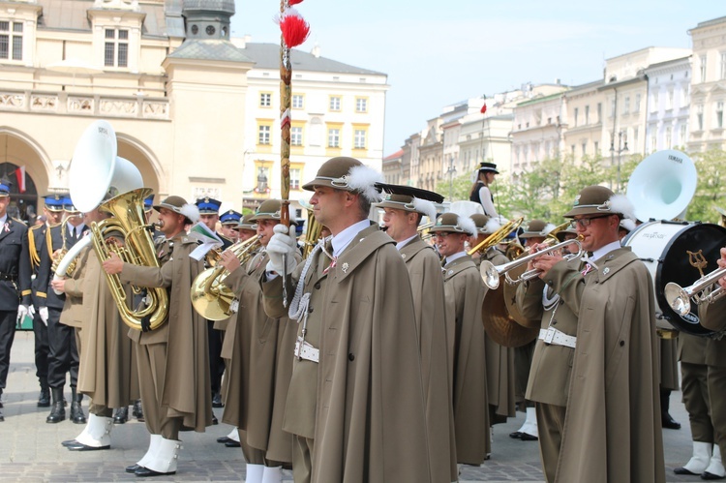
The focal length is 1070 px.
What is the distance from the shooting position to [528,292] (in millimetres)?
7711

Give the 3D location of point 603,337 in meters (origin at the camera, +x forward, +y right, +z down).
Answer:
(7.04, 1.58, 0.63)

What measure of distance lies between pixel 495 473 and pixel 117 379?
11.2 ft

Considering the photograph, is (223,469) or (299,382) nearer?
(299,382)

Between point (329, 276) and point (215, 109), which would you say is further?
point (215, 109)

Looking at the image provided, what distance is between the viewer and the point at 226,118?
4691 cm

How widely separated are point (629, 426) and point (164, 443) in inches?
150

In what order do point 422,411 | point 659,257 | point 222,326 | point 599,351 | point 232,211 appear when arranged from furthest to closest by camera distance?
point 232,211 → point 222,326 → point 659,257 → point 599,351 → point 422,411

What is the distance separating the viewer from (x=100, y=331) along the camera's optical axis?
9.62 metres

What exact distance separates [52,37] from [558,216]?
35.0 metres

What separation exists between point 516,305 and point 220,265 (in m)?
2.20

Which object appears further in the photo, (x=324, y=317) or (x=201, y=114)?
(x=201, y=114)

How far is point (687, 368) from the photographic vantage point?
9789mm

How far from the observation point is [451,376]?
8172 millimetres

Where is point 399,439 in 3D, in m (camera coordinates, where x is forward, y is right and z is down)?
(5.50, 0.19, 1.02)

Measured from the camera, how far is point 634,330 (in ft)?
23.4

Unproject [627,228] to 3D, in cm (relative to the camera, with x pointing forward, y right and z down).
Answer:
(923, 227, -11)

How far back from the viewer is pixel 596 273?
7289 millimetres

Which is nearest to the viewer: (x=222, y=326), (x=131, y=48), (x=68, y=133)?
(x=222, y=326)

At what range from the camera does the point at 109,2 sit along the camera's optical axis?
182 ft

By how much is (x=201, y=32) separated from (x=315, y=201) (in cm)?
4723

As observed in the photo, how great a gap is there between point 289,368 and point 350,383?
2.18 meters

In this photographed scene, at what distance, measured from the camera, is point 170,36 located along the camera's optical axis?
179ft
